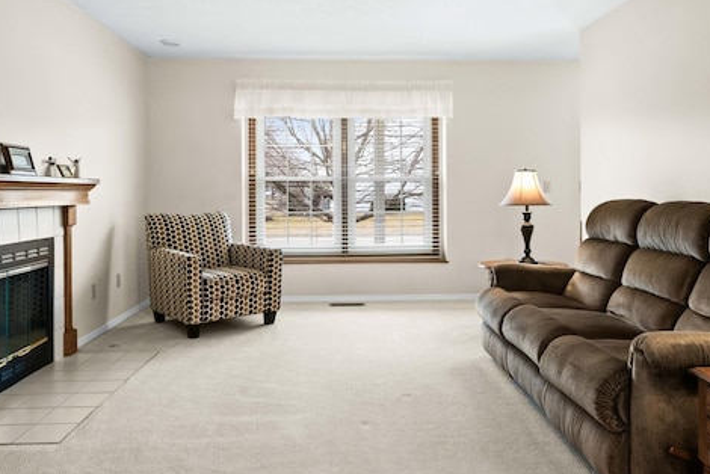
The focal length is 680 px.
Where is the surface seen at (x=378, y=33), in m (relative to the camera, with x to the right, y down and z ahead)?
(0.20, -1.70, 5.64)

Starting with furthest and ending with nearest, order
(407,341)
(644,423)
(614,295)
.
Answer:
(407,341) → (614,295) → (644,423)

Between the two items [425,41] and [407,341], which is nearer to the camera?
[407,341]

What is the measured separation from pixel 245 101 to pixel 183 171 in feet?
3.01

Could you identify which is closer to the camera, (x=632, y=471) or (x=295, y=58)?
(x=632, y=471)

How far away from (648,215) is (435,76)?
354 centimetres

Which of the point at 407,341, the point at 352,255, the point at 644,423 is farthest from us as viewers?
the point at 352,255

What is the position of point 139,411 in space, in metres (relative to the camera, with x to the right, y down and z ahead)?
(-1.06, 0.86, 3.36)

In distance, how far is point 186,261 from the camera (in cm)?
505

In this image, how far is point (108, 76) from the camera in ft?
18.1

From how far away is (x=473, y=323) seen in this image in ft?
18.2

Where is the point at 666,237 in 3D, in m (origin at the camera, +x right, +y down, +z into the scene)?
(1.56, 0.00, 3.35)

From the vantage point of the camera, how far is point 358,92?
21.9 feet

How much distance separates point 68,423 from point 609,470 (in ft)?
7.82

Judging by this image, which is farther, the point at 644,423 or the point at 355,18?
the point at 355,18

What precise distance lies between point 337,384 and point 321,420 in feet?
2.05

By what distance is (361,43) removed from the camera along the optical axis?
5.99 m

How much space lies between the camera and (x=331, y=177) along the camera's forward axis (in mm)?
6901

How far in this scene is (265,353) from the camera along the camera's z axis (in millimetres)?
4549

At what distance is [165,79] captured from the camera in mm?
6624

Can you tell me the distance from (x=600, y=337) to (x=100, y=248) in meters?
3.90

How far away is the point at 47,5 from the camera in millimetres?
4404

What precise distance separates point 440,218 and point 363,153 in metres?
1.04
